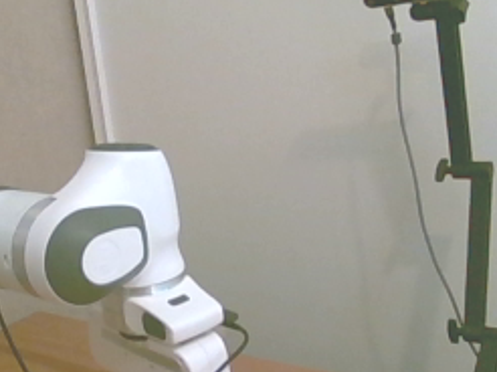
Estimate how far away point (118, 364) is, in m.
0.85
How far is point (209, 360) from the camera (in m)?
0.74
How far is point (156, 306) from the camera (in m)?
0.75
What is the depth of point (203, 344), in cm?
74.3
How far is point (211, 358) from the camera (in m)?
0.74
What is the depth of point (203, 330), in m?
0.74
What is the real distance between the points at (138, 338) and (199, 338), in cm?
6.9
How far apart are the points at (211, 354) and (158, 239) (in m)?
0.12
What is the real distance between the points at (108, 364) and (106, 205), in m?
0.24
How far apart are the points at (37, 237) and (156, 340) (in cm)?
16.0
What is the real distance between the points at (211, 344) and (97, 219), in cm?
16.5
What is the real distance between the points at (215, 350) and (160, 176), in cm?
16.9
